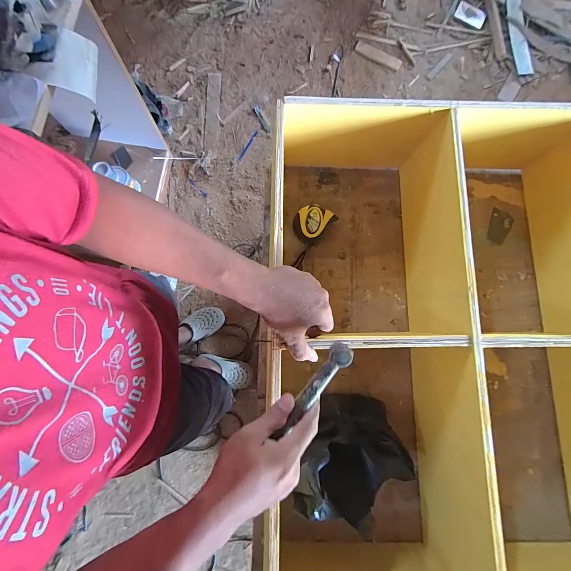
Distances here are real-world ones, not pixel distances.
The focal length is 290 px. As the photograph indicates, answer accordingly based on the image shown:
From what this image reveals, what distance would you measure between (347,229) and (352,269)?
9.4cm

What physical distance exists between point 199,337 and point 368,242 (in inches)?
38.12

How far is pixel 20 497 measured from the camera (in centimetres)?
19.9

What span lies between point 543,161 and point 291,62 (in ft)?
5.178

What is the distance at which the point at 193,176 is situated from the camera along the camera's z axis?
150.8 cm

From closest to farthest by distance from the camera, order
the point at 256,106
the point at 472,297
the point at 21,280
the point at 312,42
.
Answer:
the point at 21,280 < the point at 472,297 < the point at 256,106 < the point at 312,42

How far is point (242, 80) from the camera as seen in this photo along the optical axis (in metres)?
1.610

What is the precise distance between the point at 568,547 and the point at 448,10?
8.394 ft

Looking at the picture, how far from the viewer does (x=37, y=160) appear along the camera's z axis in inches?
9.68

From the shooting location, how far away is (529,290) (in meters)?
0.683

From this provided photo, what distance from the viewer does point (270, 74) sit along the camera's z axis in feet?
5.515

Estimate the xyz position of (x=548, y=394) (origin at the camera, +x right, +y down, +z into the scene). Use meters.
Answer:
(0.560, 0.231, 0.667)

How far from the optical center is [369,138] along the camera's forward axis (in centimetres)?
57.2

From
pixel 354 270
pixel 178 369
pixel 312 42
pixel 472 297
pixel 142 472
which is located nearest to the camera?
pixel 472 297

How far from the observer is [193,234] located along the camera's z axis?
0.352 meters

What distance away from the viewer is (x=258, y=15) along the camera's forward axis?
5.690 feet

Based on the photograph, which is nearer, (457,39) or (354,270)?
(354,270)

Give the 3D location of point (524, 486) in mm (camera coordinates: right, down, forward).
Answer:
(484, 406, 642)

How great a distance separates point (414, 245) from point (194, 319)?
1.061m

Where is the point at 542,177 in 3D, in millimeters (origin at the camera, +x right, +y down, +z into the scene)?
(565, -241, 659)

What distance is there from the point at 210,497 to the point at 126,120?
150.0cm

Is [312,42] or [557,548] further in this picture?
[312,42]

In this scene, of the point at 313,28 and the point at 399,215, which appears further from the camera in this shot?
the point at 313,28
